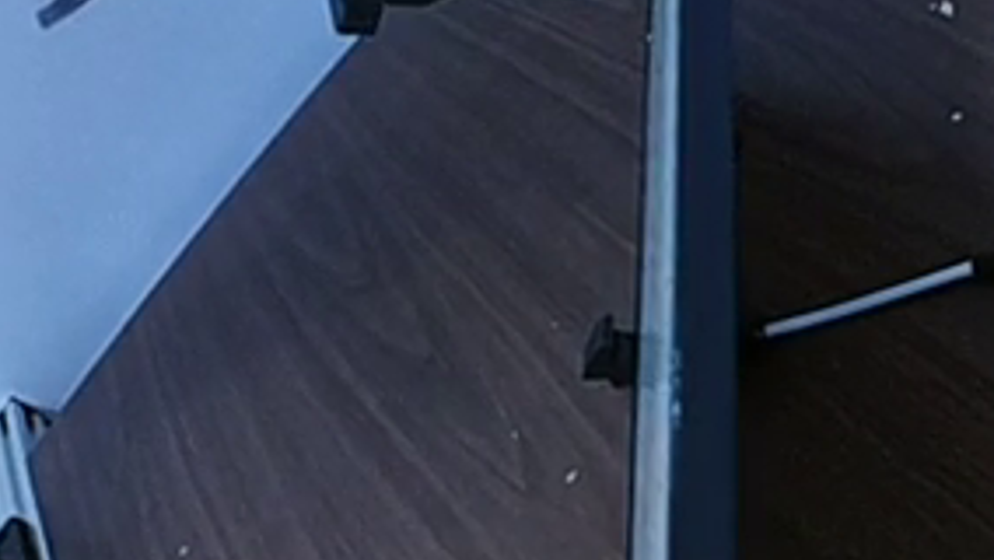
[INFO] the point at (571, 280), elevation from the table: 0.0 in
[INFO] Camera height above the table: 13.7 in
